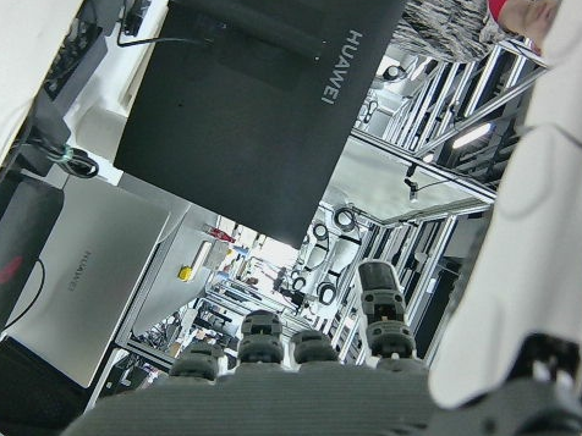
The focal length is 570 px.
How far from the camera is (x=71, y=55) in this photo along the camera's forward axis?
0.771m

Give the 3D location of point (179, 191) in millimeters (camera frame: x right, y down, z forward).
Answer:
(-168, -40, 845)

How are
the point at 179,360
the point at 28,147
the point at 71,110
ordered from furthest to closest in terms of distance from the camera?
1. the point at 71,110
2. the point at 28,147
3. the point at 179,360

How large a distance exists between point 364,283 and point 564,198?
147mm

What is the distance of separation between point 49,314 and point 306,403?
94.8 cm

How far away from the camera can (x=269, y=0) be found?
79.8 cm

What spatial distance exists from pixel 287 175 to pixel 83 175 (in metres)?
0.293

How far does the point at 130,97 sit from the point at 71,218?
0.283m

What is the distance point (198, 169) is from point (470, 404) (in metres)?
0.777

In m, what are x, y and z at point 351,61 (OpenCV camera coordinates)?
(0.085, -0.220, 0.798)

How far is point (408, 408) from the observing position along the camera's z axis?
0.331 feet

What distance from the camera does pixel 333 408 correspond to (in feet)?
0.329

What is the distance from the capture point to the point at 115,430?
0.304 ft

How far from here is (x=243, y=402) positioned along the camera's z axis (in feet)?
0.329

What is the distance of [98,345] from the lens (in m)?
0.894

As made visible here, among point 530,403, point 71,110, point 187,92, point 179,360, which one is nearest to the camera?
point 530,403

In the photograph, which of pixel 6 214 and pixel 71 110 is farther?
pixel 71 110

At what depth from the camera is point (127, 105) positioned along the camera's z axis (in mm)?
1113

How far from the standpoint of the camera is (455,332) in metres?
0.088

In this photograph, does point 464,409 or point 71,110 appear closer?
point 464,409

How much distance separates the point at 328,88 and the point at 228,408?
0.739 meters

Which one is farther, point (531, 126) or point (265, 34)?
point (265, 34)

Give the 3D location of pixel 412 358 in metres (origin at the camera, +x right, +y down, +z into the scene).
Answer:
(0.041, 0.047, 0.194)
